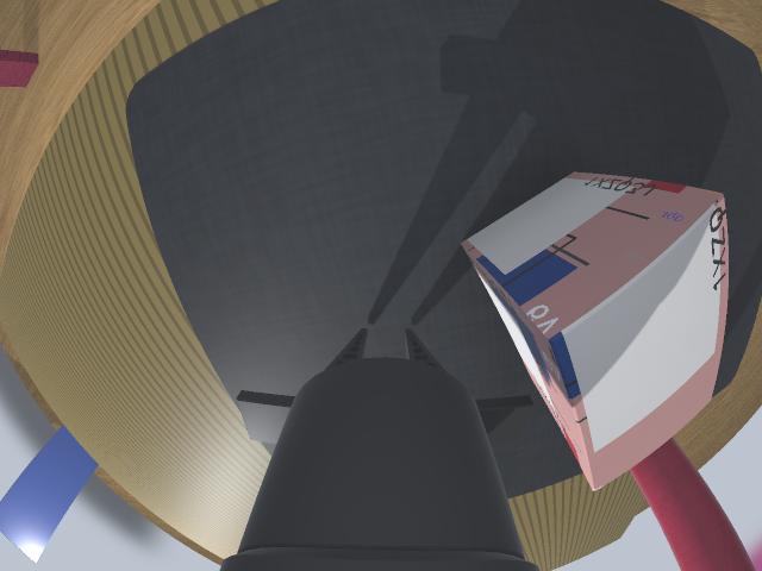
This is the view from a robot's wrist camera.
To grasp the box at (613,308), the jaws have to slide right.
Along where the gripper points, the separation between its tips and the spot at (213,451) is 0.9 cm.
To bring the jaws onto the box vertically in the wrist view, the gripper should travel 5.6 cm up.
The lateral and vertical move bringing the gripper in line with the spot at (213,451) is 16.5 cm to the left and 14.7 cm down.
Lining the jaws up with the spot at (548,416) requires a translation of 13.1 cm to the right and 8.4 cm down.
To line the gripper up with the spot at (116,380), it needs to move 26.6 cm to the left.
